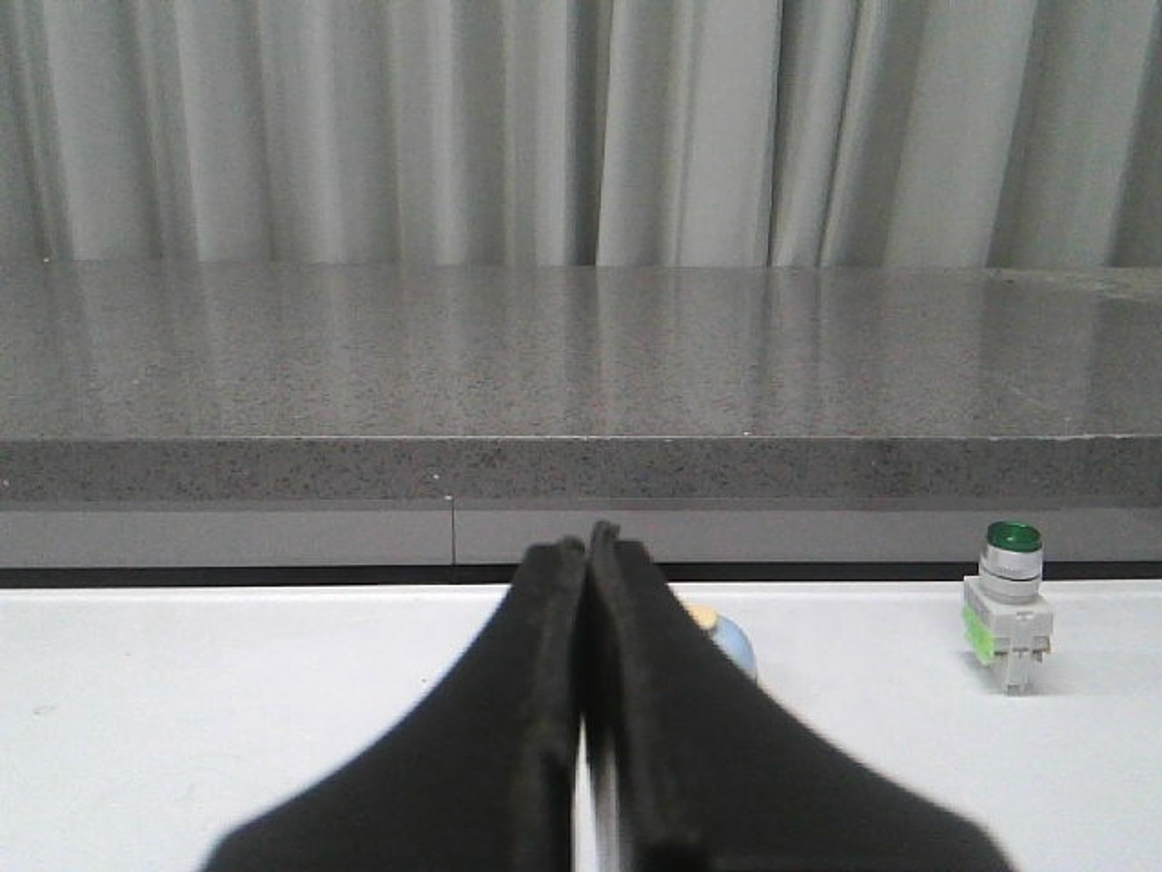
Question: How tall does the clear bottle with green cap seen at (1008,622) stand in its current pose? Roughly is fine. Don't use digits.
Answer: Eight centimetres.

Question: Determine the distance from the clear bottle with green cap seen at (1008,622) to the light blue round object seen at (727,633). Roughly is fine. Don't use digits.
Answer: Fourteen centimetres.

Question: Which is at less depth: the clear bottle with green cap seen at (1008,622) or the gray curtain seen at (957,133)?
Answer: The clear bottle with green cap.

